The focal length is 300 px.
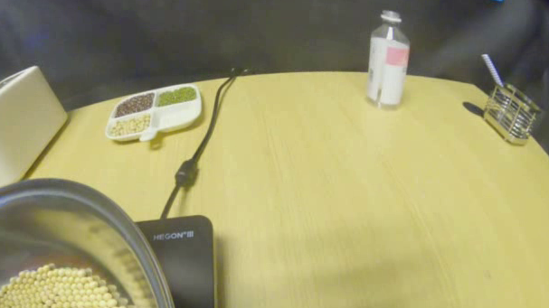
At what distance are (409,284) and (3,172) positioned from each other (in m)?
0.517

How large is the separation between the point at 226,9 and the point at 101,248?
0.522m

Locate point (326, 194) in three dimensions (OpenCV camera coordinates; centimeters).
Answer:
(5.6, 4.7, 31.0)

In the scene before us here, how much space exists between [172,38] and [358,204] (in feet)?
1.592

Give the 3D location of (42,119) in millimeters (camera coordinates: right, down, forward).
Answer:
(-371, -95, 375)

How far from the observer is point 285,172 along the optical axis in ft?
1.112

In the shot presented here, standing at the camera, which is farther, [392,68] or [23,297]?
[392,68]

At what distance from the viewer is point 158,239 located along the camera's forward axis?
19.4cm

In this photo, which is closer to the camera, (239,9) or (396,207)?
(396,207)

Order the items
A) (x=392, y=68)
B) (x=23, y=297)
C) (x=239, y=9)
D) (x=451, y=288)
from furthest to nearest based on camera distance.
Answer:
(x=239, y=9) > (x=392, y=68) > (x=451, y=288) > (x=23, y=297)

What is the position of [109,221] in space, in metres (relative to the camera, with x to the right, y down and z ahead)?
(-0.092, 0.040, 0.140)

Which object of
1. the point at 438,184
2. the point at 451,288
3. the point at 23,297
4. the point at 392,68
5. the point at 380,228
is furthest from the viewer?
the point at 392,68

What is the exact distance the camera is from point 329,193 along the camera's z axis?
0.311 metres

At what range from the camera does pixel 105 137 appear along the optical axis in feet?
1.357

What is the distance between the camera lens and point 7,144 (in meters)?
0.286

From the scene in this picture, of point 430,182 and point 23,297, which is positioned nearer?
point 23,297

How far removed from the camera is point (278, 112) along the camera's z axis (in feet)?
1.509

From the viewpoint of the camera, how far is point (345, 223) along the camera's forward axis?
0.908 ft

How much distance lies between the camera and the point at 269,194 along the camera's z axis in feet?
1.015

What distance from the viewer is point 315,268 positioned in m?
0.233

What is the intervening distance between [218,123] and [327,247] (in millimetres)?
271

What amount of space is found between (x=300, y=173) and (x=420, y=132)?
23.2 centimetres

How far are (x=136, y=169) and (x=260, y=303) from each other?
0.249 metres
